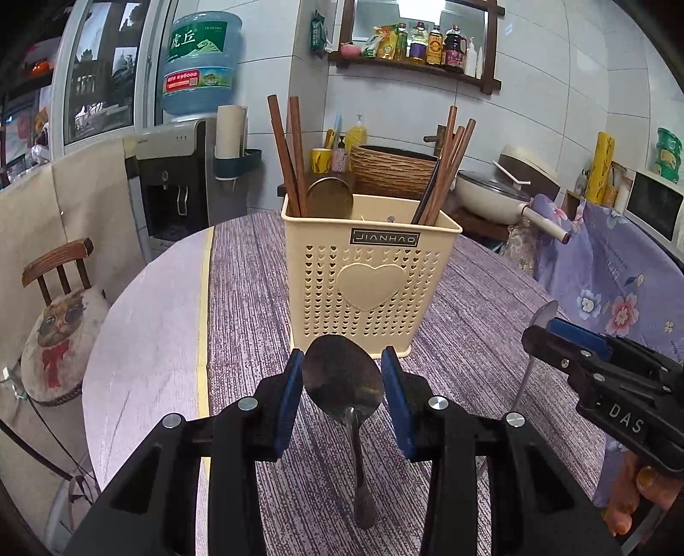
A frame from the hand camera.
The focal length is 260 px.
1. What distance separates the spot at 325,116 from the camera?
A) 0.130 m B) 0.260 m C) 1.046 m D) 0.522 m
C)
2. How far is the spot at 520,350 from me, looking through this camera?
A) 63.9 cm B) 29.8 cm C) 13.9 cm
B)
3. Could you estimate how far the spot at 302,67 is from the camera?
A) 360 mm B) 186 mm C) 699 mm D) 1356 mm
C)
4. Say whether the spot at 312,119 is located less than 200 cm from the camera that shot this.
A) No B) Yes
B)
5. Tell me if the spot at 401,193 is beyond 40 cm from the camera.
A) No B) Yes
B)
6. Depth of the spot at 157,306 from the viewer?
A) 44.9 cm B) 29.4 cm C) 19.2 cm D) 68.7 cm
B)
